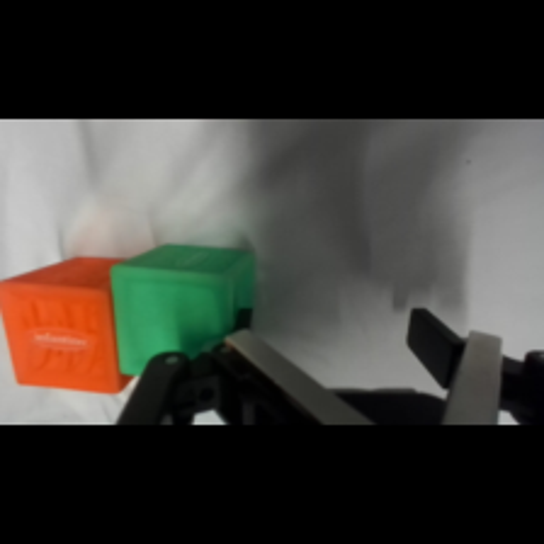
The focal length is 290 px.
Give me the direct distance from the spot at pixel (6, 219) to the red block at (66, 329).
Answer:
9.0 cm.
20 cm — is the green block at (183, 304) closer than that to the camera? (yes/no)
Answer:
Yes.
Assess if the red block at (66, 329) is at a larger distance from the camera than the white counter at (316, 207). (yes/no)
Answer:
No.
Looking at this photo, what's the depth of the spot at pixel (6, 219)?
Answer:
17.0 cm.
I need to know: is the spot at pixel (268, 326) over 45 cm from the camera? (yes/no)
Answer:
No.
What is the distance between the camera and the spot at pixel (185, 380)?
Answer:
9.8 cm.
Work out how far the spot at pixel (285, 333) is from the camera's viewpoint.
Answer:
18.1 cm.
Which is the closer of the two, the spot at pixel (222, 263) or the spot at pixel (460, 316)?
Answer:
The spot at pixel (222, 263).
